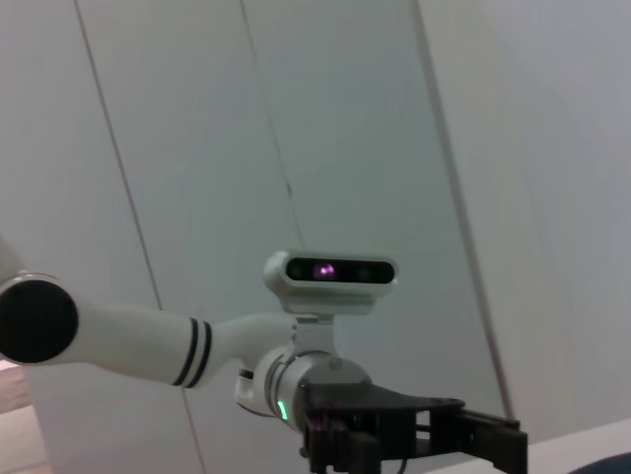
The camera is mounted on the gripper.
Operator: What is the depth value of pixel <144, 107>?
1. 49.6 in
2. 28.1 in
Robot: 1. 49.6 in
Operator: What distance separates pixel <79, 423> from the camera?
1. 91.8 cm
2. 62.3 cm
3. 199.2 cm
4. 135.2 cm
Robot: 4. 135.2 cm
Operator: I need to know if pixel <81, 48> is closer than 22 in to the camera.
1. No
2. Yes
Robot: 1. No
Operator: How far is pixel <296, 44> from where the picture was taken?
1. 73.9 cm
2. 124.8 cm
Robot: 2. 124.8 cm
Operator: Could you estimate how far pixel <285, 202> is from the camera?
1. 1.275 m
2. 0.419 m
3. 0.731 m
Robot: 1. 1.275 m
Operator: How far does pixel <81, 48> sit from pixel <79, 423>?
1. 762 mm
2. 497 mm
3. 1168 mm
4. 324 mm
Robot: 1. 762 mm
